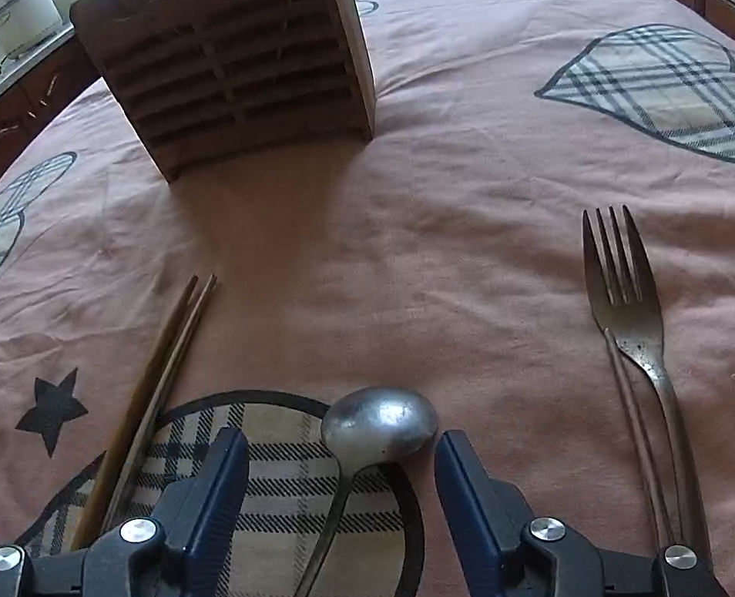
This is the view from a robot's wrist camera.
true distance the pink cloth-covered worktop at pixel <406, 251> to the long thin handle at pixel <307, 581>:
13 centimetres
larger camera distance the long thin handle at pixel <307, 581> or the pink cloth-covered worktop at pixel <406, 251>:
the pink cloth-covered worktop
estimated depth of pixel <439, 470>:
11 centimetres
